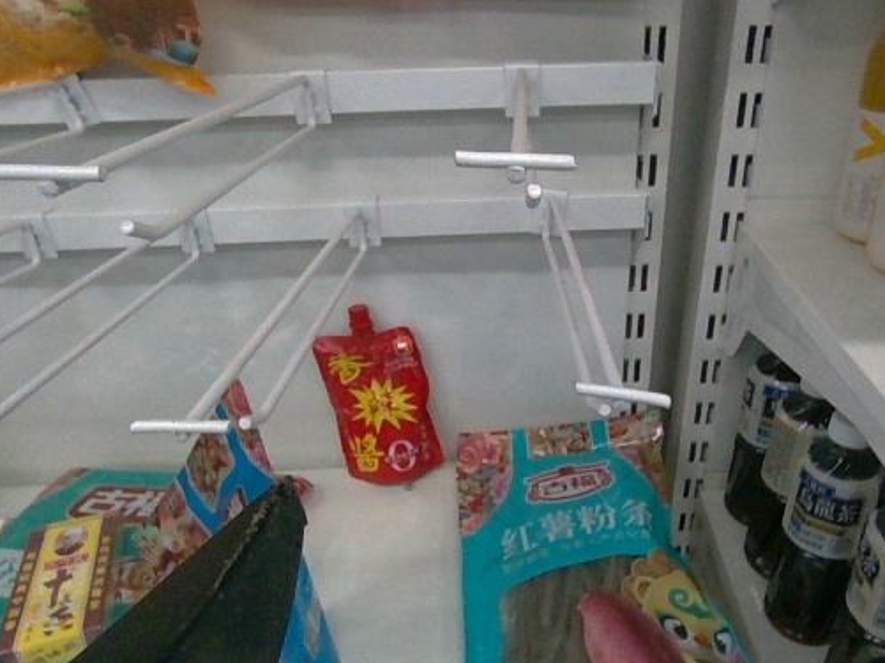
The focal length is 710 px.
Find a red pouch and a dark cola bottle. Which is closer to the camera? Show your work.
Red pouch: at (375, 379), depth ≈ 64.3 cm
Dark cola bottle: at (831, 504), depth ≈ 50.5 cm
Compare the depths: 50.5 < 64.3
Closer: dark cola bottle
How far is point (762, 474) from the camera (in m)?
0.619
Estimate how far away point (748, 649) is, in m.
0.587
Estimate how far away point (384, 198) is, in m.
0.558
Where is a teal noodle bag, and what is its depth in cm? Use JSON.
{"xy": [603, 655], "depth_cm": 45.6}
